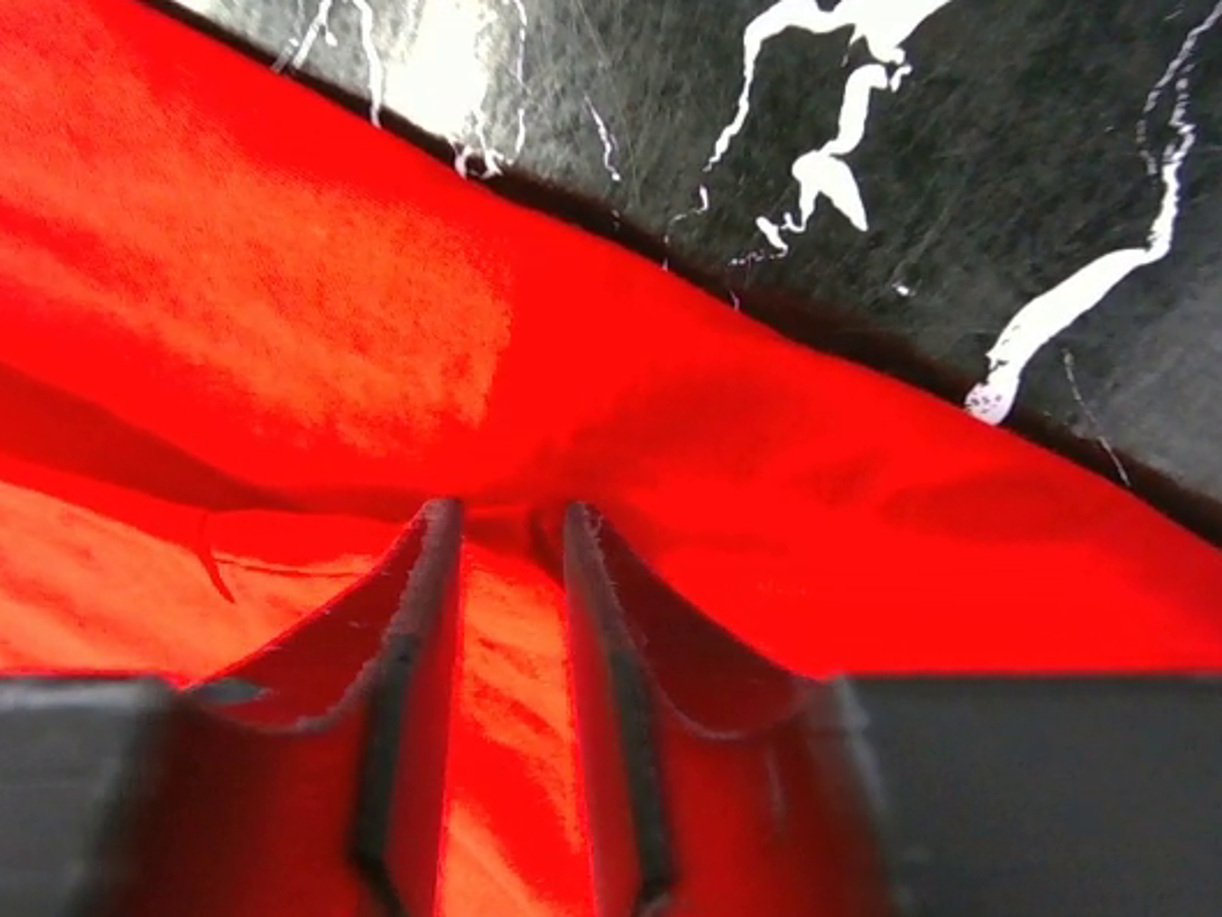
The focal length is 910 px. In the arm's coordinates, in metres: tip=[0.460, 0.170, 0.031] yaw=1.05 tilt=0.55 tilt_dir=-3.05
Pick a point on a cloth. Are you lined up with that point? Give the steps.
Cloth: at (137, 333)
Going straight down, the gripper lands at: (534, 481)
Offset right in the image ≈ -0.085 m
Offset up in the image ≈ 0.018 m
Image right, in the arm's axes = (cos(yaw), sin(yaw)) = (cos(1.05), sin(1.05)) = (0.498, 0.867)
Image up, in the arm's axes = (-sin(yaw), cos(yaw)) = (-0.867, 0.498)
Move = offset right × image right + offset up × image up = -0.085 × (0.498, 0.867) + 0.018 × (-0.867, 0.498) = (-0.058, -0.065) m
Goal = tip + move = (0.460, 0.170) + (-0.058, -0.065) = (0.402, 0.105) m
Length of the move = √((-0.058)² + (-0.065)²) = 0.087 m
Lined up (within 0.02 m)? 0.087 ≥ 0.02, so no
